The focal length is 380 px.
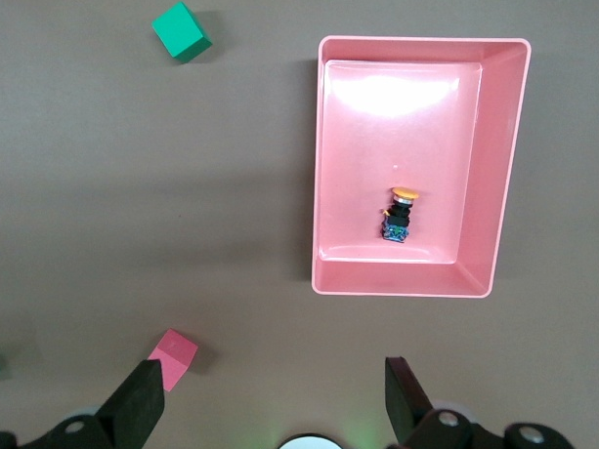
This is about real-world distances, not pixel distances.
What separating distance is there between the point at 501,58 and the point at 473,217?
0.704ft

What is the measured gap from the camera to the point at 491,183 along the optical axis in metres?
0.51

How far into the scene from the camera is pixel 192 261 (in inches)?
24.24

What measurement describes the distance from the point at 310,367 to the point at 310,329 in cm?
7.6

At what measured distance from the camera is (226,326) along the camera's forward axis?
646mm

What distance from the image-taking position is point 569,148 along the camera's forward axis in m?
0.55

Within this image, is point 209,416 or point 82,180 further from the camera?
point 209,416

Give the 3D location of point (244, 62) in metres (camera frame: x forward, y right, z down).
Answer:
(0.534, -0.078, -0.229)

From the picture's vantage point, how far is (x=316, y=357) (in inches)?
25.83

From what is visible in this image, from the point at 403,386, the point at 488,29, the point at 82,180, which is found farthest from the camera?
the point at 82,180

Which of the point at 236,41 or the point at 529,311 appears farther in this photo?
the point at 529,311

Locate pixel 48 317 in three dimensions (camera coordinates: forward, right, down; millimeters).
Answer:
(653, -438, 163)

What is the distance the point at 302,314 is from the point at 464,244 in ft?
0.93

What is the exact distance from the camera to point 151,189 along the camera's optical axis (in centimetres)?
58.7

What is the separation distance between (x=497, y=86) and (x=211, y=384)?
25.77 inches

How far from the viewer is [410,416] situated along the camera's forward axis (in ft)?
0.37

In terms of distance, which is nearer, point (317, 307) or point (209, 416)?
point (317, 307)

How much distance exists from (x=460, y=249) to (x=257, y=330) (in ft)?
1.18

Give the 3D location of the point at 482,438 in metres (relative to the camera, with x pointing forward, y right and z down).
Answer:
(0.101, 0.049, 0.058)

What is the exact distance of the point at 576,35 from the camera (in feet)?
1.67

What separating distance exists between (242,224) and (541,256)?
47.6 centimetres

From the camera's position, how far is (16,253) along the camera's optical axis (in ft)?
2.04

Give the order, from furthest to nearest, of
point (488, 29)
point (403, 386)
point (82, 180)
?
point (82, 180) → point (488, 29) → point (403, 386)
